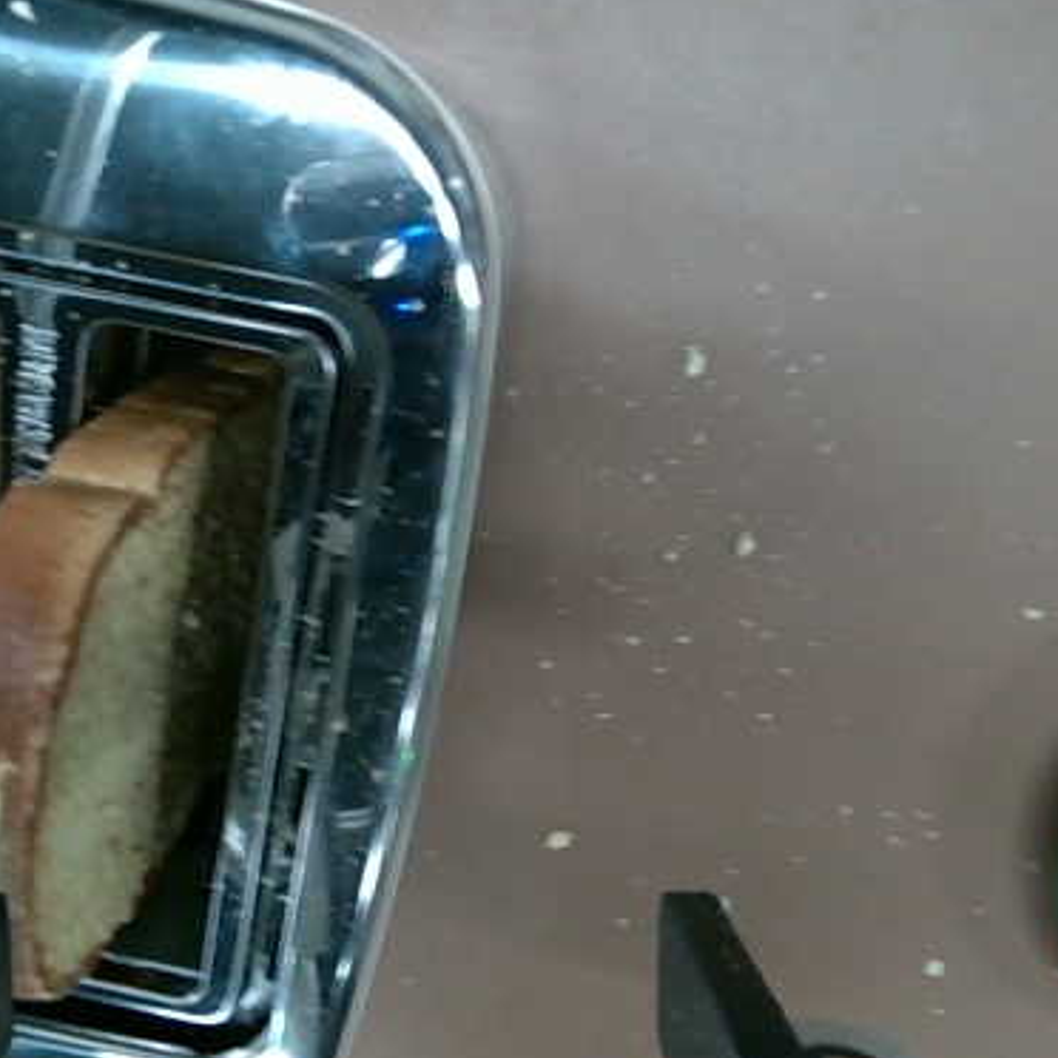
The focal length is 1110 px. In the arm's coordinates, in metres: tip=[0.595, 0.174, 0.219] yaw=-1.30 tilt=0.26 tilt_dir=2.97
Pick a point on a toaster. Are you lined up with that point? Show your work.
Toaster: at (118, 157)
Where the gripper would land: (377, 759)
Error right in the image ≈ -0.038 m
Error up in the image ≈ 0.108 m
Image right, in the arm's axes = (cos(yaw), sin(yaw)) = (cos(-1.30), sin(-1.30)) = (0.267, -0.964)
Image up, in the arm's axes = (-sin(yaw), cos(yaw)) = (0.964, 0.267)
Move = error right × image right + error up × image up = -0.038 × (0.267, -0.964) + 0.108 × (0.964, 0.267) = (0.094, 0.065) m
Goal = tip + move = (0.595, 0.174) + (0.094, 0.065) = (0.689, 0.239) m
Length of the move = √(0.094² + 0.065²) = 0.114 m
Lined up (within 0.02 m)? 0.114 ≥ 0.02, so no
